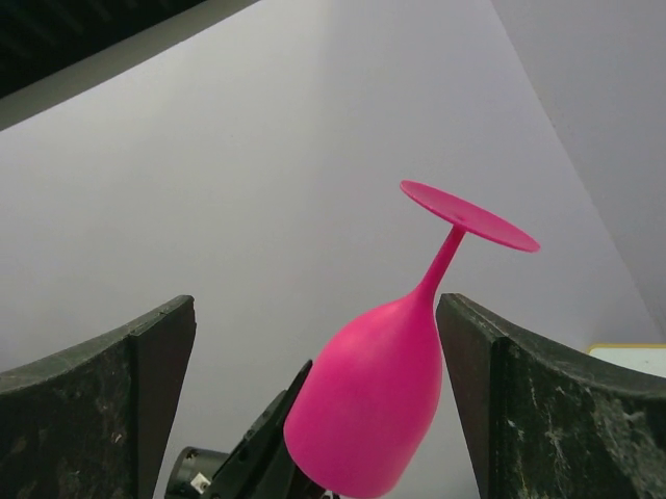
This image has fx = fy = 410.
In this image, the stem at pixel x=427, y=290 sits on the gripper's right.
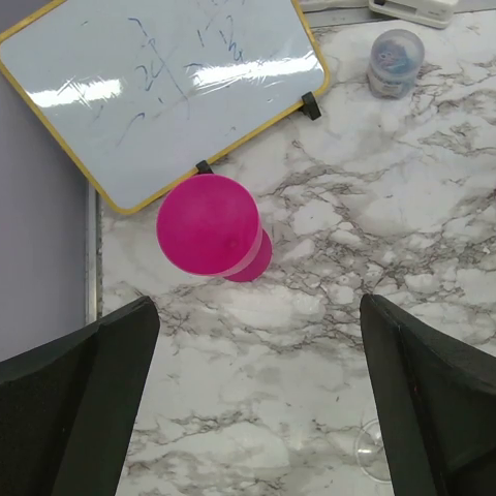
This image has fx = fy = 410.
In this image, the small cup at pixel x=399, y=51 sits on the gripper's right.
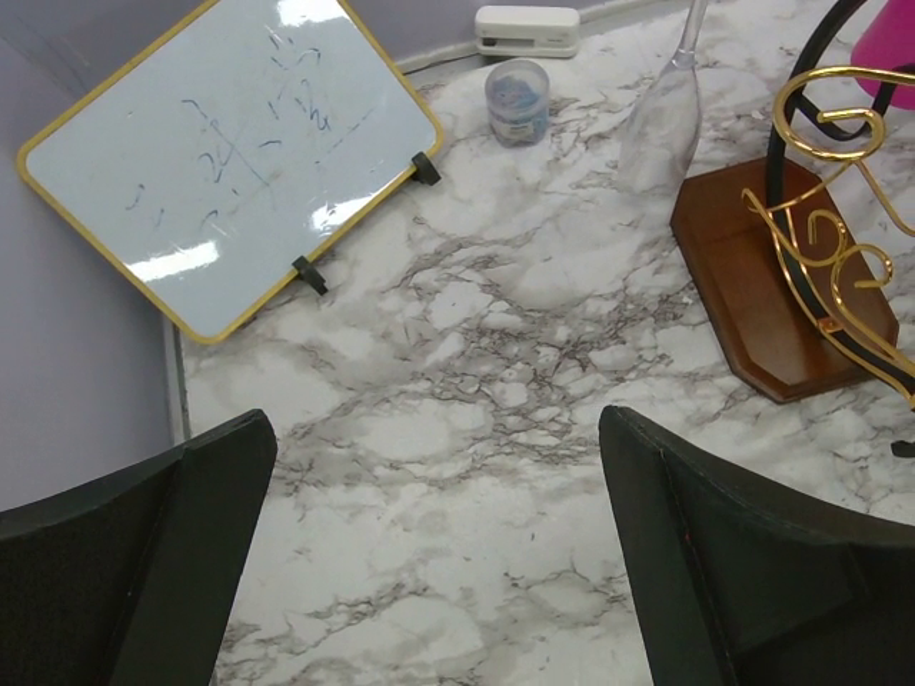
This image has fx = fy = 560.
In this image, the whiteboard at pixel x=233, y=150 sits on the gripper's left.
